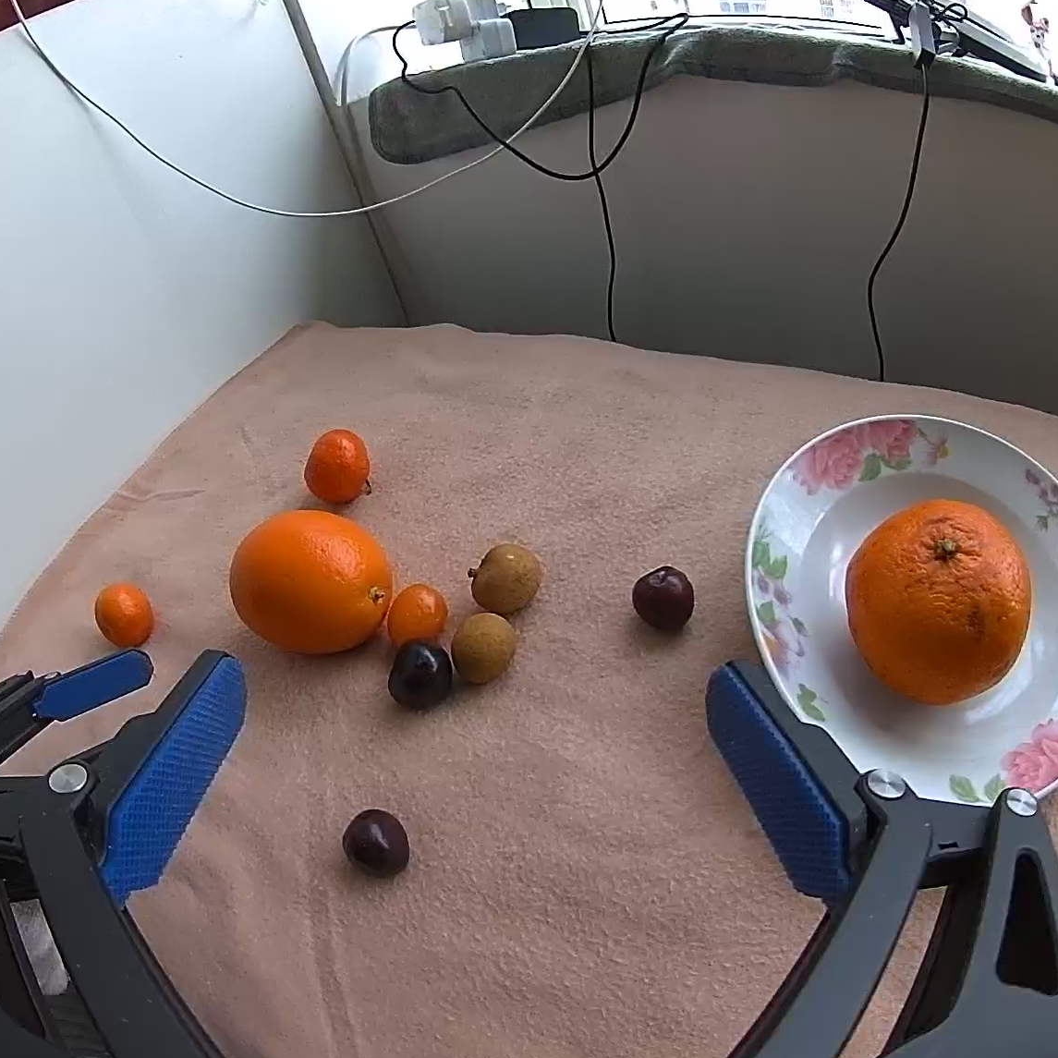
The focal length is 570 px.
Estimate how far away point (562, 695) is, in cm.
20.7
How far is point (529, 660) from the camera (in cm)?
22.3
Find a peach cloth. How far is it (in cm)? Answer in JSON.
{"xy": [594, 918], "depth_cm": 14.2}
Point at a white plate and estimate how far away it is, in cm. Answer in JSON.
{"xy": [789, 539], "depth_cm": 19.6}
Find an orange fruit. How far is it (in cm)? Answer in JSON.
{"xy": [311, 580], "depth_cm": 22.1}
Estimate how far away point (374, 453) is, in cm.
34.7
